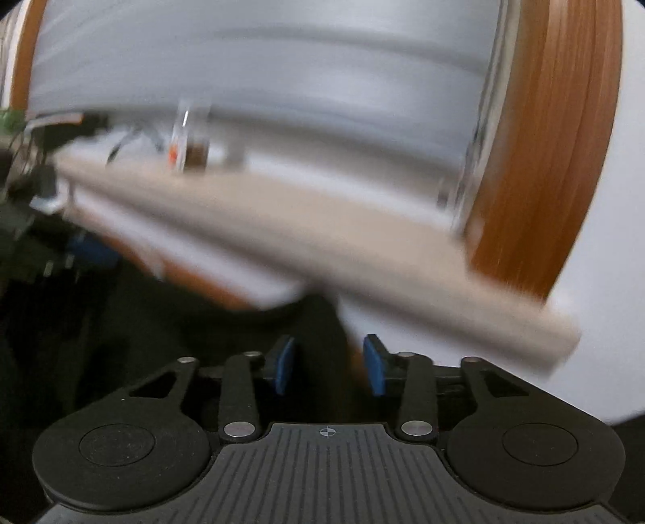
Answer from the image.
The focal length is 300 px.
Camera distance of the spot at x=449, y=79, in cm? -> 23.6 cm, roughly.
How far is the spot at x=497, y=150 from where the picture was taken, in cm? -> Roughly 20.2 cm from the viewpoint.
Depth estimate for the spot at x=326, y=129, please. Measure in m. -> 0.297 m, roughly.
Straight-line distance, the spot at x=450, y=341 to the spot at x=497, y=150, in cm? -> It's about 17.9 cm.
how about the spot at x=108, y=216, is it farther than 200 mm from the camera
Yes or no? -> yes
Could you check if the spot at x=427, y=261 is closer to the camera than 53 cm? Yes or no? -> yes
